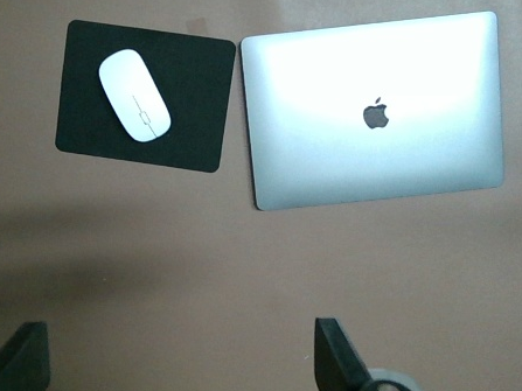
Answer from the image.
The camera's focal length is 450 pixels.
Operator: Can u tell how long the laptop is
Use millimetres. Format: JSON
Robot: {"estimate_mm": 304}
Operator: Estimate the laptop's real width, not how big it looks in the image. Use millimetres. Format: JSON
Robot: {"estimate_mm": 209}
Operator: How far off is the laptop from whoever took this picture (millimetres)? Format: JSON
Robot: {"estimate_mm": 543}
